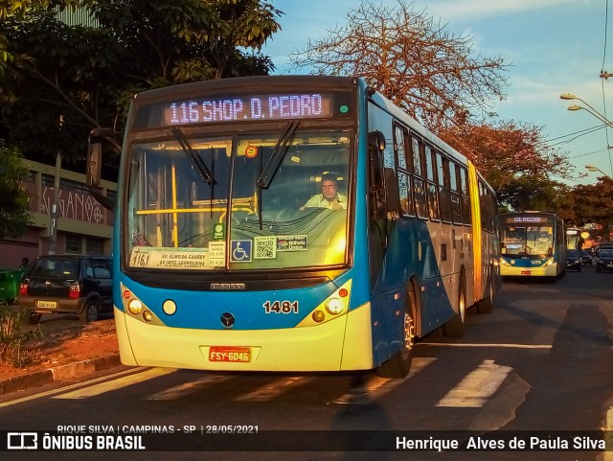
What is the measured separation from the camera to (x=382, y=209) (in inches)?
310

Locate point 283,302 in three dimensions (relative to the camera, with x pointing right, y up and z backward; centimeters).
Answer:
(-22, -67, -732)

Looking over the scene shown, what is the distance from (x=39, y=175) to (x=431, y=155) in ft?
72.3

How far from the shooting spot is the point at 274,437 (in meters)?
6.47

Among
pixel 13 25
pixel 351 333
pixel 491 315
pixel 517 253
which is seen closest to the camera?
pixel 351 333

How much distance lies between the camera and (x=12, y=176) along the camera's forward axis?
14094mm

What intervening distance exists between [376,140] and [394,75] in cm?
1290

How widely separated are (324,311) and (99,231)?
28.8 meters

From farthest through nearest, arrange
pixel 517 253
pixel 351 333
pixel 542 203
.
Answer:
pixel 542 203
pixel 517 253
pixel 351 333

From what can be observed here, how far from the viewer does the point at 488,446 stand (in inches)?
245

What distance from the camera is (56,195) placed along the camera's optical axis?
24.9 metres

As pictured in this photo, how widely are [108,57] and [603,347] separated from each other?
9476 millimetres

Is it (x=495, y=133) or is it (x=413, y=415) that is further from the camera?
(x=495, y=133)

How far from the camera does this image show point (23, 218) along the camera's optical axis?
1647 centimetres

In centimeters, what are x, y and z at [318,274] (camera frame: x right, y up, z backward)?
(11, -41, -732)

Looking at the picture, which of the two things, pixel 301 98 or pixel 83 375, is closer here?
pixel 301 98

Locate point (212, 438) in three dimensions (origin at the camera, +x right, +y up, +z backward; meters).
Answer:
(-0.78, -1.71, -6.47)

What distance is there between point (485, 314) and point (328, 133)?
11802 mm

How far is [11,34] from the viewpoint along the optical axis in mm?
13594

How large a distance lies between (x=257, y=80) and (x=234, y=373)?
3641 millimetres

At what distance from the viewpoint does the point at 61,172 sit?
3112cm

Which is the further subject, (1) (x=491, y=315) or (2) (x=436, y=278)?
(1) (x=491, y=315)

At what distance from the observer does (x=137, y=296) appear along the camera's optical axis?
776 cm
